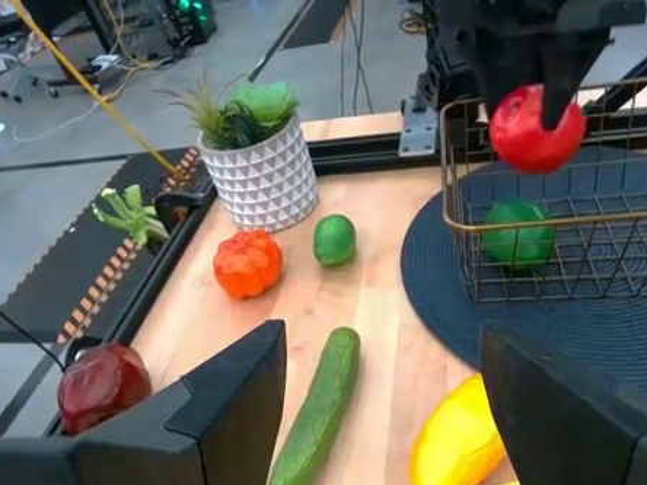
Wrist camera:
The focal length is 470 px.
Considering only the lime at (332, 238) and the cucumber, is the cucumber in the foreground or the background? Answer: the foreground
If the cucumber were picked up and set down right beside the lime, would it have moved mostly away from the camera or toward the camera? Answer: away from the camera
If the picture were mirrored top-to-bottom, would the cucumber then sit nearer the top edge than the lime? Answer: yes
